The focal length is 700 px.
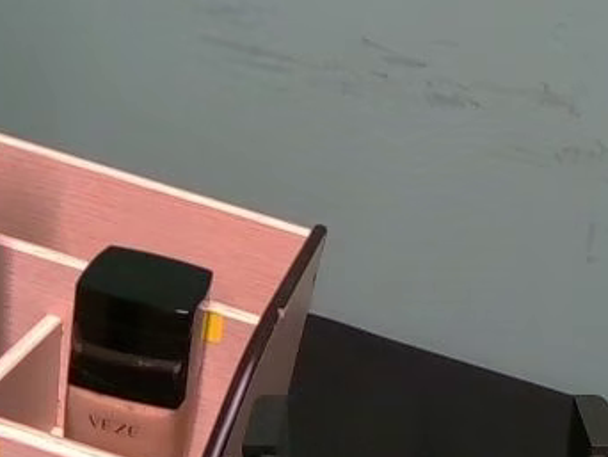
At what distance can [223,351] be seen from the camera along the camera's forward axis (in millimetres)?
262

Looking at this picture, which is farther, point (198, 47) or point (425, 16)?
point (198, 47)

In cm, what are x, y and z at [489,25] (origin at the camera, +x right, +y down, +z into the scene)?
(10.5, -11.5, 38.2)

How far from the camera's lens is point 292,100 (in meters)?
0.433

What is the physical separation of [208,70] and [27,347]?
0.752 ft

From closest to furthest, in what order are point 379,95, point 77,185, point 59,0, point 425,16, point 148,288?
1. point 148,288
2. point 77,185
3. point 425,16
4. point 379,95
5. point 59,0

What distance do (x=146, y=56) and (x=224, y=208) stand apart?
0.612 feet

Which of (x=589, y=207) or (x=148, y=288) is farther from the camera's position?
(x=589, y=207)

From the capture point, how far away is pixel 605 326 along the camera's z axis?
1.455 ft

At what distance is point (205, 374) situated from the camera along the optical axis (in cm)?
26.5

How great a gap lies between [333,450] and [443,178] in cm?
17.3

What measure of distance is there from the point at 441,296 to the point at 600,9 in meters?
0.207

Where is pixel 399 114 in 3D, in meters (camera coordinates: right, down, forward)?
(0.058, -0.069, 0.419)

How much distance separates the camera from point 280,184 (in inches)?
18.15

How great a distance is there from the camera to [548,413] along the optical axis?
43.0 cm

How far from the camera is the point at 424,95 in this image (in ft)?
1.344

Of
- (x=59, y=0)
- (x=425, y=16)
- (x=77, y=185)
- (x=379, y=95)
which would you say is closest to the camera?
(x=77, y=185)

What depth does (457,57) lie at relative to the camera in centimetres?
39.4

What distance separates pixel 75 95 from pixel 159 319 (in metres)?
0.293

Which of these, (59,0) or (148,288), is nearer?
(148,288)

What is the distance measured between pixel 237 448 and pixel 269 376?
3.3cm

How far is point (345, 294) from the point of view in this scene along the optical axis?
48.5 centimetres

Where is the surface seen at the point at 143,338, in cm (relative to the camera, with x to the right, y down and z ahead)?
(-4.9, 3.4, 22.7)
